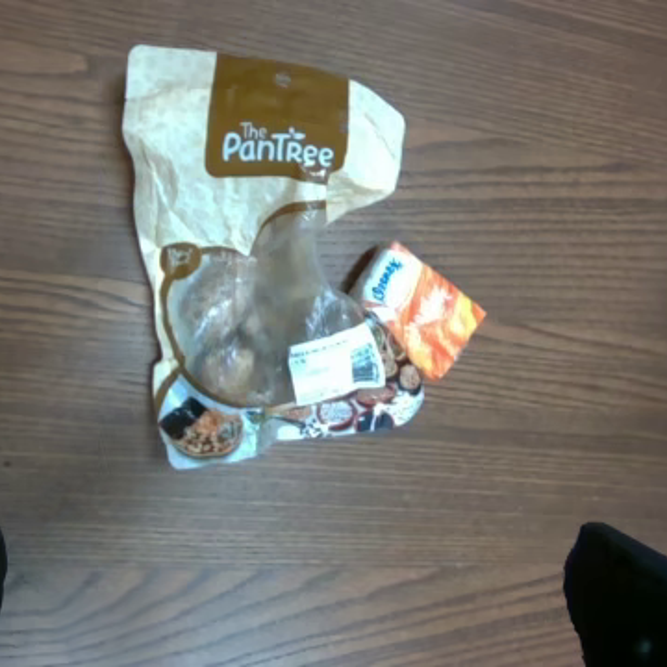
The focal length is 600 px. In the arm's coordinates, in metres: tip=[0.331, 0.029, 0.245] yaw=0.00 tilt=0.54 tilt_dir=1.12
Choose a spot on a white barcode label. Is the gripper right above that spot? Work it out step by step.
White barcode label: pixel (336, 364)
Where the gripper would land: (163, 408)
Gap right in the picture ≈ 0.084 m
Gap up in the picture ≈ 0.025 m
Picture right, in the arm's axes = (cos(yaw), sin(yaw)) = (cos(0.00), sin(0.00)) = (1.000, 0.000)
Picture up, in the arm's axes = (-sin(yaw), cos(yaw)) = (0.000, 1.000)
Move = gap right × picture right + gap up × picture up = 0.084 × (1.000, 0.000) + 0.025 × (0.000, 1.000) = (0.084, 0.025) m
Target = tip + move = (0.331, 0.029) + (0.084, 0.025) = (0.415, 0.054) m
Distance to move = √(0.084² + 0.025²) = 0.088 m
Lined up (within 0.02 m)? 0.088 ≥ 0.02, so no
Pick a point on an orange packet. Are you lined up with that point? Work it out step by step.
Orange packet: pixel (430, 315)
Where the gripper would land: (163, 408)
Gap right in the picture ≈ 0.152 m
Gap up in the picture ≈ 0.053 m
Picture right, in the arm's axes = (cos(yaw), sin(yaw)) = (cos(0.00), sin(0.00)) = (1.000, 0.000)
Picture up, in the arm's axes = (-sin(yaw), cos(yaw)) = (0.000, 1.000)
Move = gap right × picture right + gap up × picture up = 0.152 × (1.000, 0.000) + 0.053 × (0.000, 1.000) = (0.152, 0.053) m
Target = tip + move = (0.331, 0.029) + (0.152, 0.053) = (0.483, 0.082) m
Distance to move = √(0.152² + 0.053²) = 0.161 m
Lined up (within 0.02 m)? 0.161 ≥ 0.02, so no
